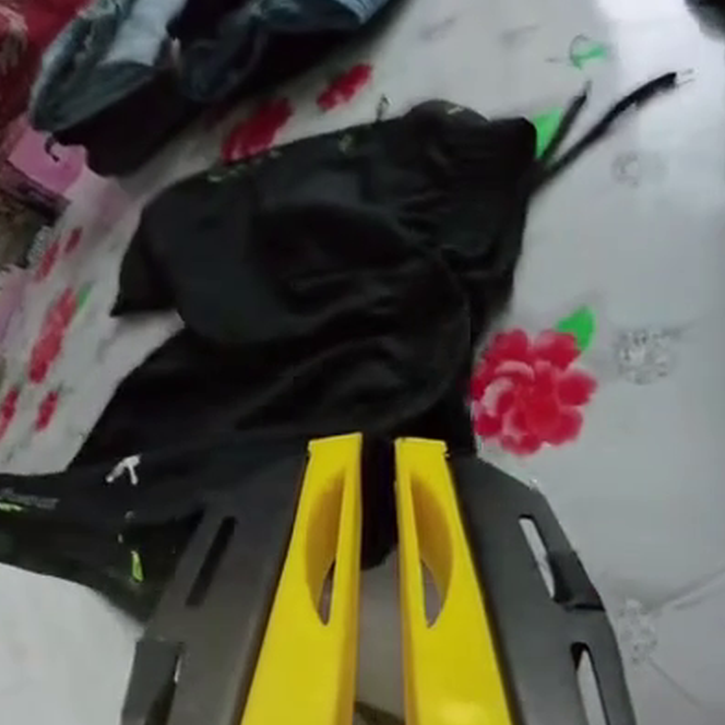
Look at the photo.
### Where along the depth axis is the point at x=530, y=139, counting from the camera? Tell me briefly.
348 millimeters from the camera.

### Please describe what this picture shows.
A gripper with yellow and dark grey fingers is positioned over a crumpled black garment on a white sheet with red flowers and green leaves, with blue denim-like clothing in the background.

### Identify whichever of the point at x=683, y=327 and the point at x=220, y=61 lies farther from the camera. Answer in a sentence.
The more distant is the point at x=220, y=61.

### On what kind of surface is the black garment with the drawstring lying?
On a white floral-patterned sheet.

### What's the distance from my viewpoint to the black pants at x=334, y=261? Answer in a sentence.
I'd say 402 millimeters.

